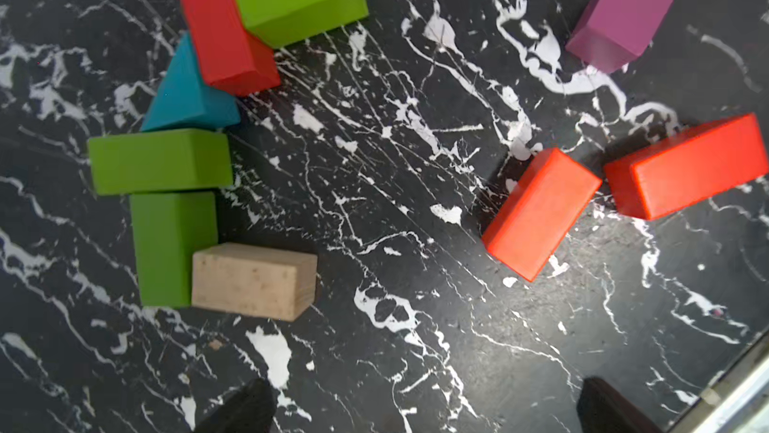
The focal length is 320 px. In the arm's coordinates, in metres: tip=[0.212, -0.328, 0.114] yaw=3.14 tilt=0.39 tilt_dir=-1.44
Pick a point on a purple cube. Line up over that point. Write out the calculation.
Purple cube: pixel (619, 17)
Going straight down, the gripper lands at: (437, 289)
Gap right in the picture ≈ 0.085 m
Gap up in the picture ≈ 0.130 m
Picture right, in the arm's axes = (cos(yaw), sin(yaw)) = (cos(3.14), sin(3.14)) = (-1.000, 0.002)
Picture up, in the arm's axes = (-sin(yaw), cos(yaw)) = (-0.002, -1.000)
Move = gap right · picture right + gap up · picture up = 0.085 · (-1.000, 0.002) + 0.130 · (-0.002, -1.000) = (-0.085, -0.130) m
Goal = tip + move = (0.212, -0.328) + (-0.085, -0.130) = (0.127, -0.458) m
Distance to move = √((-0.085)² + (-0.130)²) = 0.155 m
Lined up to begin with (within 0.02 m)? 0.155 ≥ 0.02, so no
